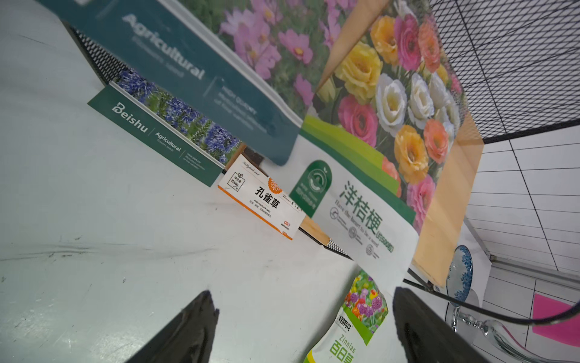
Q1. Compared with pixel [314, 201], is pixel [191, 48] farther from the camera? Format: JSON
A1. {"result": false}

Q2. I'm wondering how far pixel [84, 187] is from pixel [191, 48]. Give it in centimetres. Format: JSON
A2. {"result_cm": 19.2}

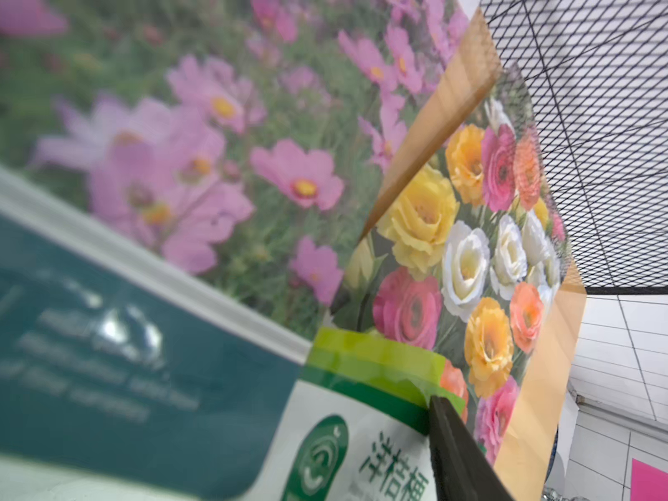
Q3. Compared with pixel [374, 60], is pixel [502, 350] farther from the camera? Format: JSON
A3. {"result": true}

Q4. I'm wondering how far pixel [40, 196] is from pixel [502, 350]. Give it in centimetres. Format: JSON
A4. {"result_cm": 13.8}

